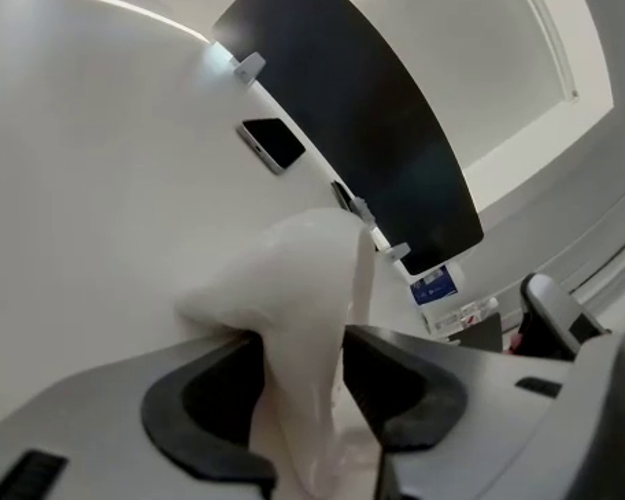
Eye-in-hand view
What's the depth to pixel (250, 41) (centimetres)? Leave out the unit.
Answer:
26.4
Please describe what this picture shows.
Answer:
The picture shows a gripper with dark fingers around a whitish object above a white table, with a phone-like device, a dark panel and some packages nearby.
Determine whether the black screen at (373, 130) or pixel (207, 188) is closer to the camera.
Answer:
pixel (207, 188)
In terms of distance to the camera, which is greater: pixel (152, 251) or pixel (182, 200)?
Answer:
pixel (182, 200)
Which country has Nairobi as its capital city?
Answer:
Kenya
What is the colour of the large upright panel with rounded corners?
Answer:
Black
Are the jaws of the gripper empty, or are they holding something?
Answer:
The jaws are holding a soft-looking, pale object.
